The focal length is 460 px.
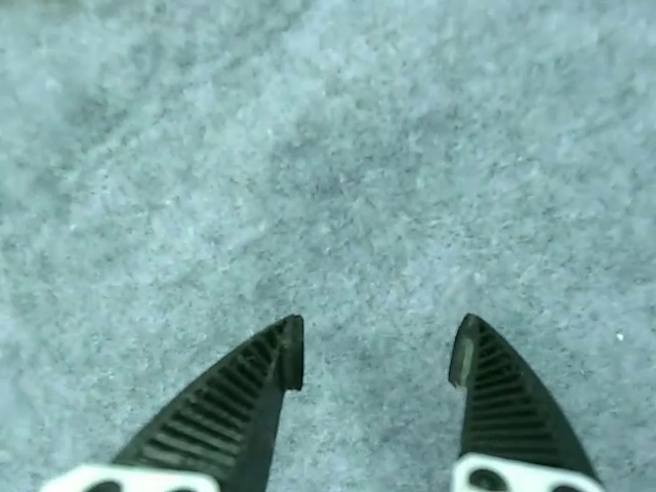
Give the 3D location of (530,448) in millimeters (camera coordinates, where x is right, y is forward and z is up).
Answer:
(34, 82, -36)

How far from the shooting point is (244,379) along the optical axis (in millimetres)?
100

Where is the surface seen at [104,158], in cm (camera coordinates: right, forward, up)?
(-6.7, 13.2, 2.5)

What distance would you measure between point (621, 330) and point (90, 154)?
16.3 centimetres

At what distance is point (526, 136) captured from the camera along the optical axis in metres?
0.12

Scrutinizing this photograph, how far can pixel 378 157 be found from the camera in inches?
4.99

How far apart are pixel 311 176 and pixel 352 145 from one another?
14mm

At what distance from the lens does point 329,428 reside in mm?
154

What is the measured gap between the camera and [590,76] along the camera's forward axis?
0.387 ft

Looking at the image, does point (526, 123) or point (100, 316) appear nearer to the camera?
point (526, 123)

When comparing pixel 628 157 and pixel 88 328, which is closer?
pixel 628 157

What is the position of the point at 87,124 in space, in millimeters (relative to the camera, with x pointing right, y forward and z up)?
(-70, 130, 34)

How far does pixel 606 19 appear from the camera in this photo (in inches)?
4.49

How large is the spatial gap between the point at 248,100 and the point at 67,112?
51mm

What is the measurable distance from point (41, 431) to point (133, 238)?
0.08 m

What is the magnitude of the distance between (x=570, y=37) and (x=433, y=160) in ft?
0.14

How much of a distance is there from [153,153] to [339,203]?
0.178 feet

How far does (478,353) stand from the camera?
108 mm

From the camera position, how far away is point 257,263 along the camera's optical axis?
0.451ft

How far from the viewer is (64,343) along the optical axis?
148 millimetres
